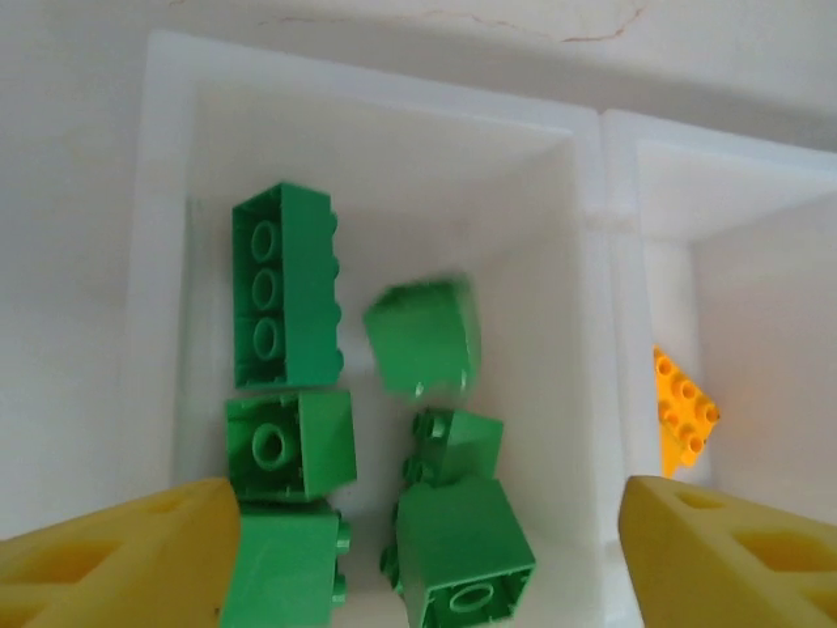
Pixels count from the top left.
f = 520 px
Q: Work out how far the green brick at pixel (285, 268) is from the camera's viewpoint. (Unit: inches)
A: 6 in from the camera.
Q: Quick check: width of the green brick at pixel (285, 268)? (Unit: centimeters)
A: I'd say 3 cm.
